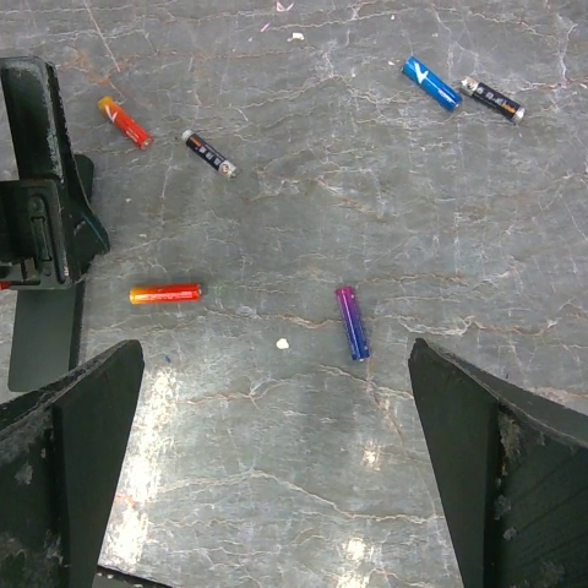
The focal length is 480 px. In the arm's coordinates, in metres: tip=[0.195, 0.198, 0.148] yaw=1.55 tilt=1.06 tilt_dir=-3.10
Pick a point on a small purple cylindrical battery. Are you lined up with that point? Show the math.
Small purple cylindrical battery: pixel (347, 299)
Spot straight below the gripper: (299, 365)
Offset right in the image ≈ 0.029 m
Offset up in the image ≈ 0.038 m
Image right, in the arm's axes = (cos(yaw), sin(yaw)) = (cos(1.55), sin(1.55)) = (0.021, 1.000)
Image up, in the arm's axes = (-sin(yaw), cos(yaw)) = (-1.000, 0.021)
Move = offset right × image right + offset up × image up = 0.029 × (0.021, 1.000) + 0.038 × (-1.000, 0.021) = (-0.037, 0.030) m
New position = tip + move = (0.195, 0.198) + (-0.037, 0.030) = (0.158, 0.228) m
Length of the move = √((-0.037)² + 0.030²) = 0.048 m
Lined up (within 0.02 m)? 0.048 ≥ 0.02, so no
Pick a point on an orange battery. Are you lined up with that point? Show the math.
Orange battery: pixel (107, 104)
Spot straight below the gripper: (299, 365)
Offset right in the image ≈ -0.122 m
Offset up in the image ≈ 0.168 m
Image right, in the arm's axes = (cos(yaw), sin(yaw)) = (cos(1.55), sin(1.55)) = (0.021, 1.000)
Image up, in the arm's axes = (-sin(yaw), cos(yaw)) = (-1.000, 0.021)
Move = offset right × image right + offset up × image up = -0.122 × (0.021, 1.000) + 0.168 × (-1.000, 0.021) = (-0.171, -0.118) m
New position = tip + move = (0.195, 0.198) + (-0.171, -0.118) = (0.024, 0.080) m
Length of the move = √((-0.171)² + (-0.118)²) = 0.208 m
Lined up (within 0.02 m)? 0.208 ≥ 0.02, so no
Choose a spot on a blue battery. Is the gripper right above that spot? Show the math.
Blue battery: pixel (447, 97)
Spot straight below the gripper: (299, 365)
Offset right in the image ≈ 0.094 m
Offset up in the image ≈ 0.161 m
Image right, in the arm's axes = (cos(yaw), sin(yaw)) = (cos(1.55), sin(1.55)) = (0.021, 1.000)
Image up, in the arm's axes = (-sin(yaw), cos(yaw)) = (-1.000, 0.021)
Move = offset right × image right + offset up × image up = 0.094 × (0.021, 1.000) + 0.161 × (-1.000, 0.021) = (-0.159, 0.097) m
New position = tip + move = (0.195, 0.198) + (-0.159, 0.097) = (0.036, 0.295) m
Length of the move = √((-0.159)² + 0.097²) = 0.186 m
Lined up (within 0.02 m)? 0.186 ≥ 0.02, so no
